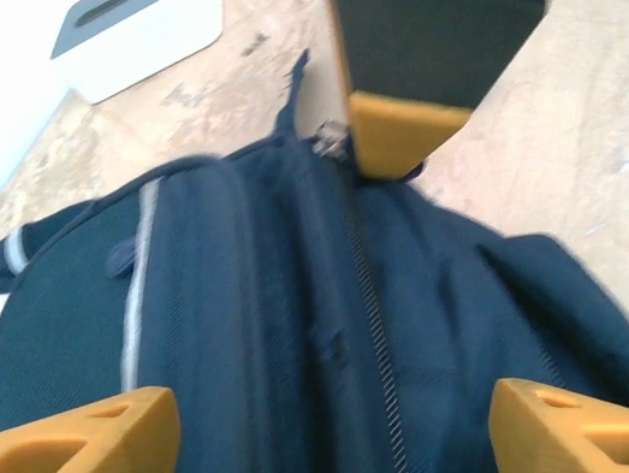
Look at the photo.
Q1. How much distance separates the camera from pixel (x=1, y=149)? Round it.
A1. 57 centimetres

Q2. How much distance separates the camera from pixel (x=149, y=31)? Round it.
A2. 46 centimetres

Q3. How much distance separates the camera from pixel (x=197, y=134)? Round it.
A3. 41 centimetres

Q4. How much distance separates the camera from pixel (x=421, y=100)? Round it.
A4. 13 centimetres

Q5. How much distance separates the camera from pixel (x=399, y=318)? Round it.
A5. 13 centimetres

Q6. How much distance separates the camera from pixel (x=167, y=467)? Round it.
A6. 9 centimetres

